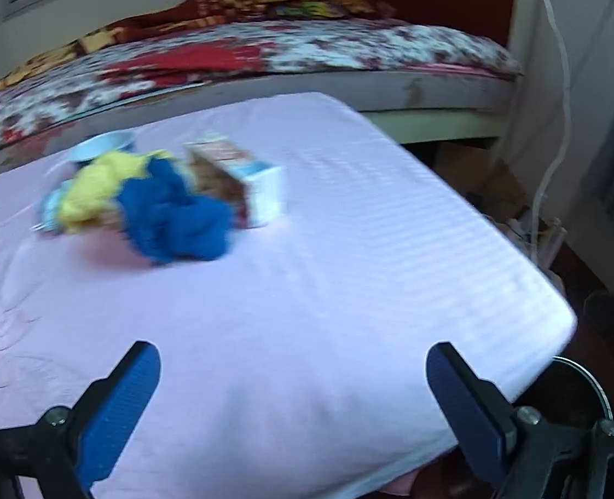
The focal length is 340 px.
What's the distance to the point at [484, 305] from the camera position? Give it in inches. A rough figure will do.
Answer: about 9 in
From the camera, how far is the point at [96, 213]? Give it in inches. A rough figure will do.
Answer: about 11 in
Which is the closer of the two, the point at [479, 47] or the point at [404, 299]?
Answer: the point at [404, 299]
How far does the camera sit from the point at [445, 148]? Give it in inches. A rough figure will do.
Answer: about 38 in
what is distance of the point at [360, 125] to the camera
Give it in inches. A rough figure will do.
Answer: about 18 in
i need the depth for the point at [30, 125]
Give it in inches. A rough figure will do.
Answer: about 17 in
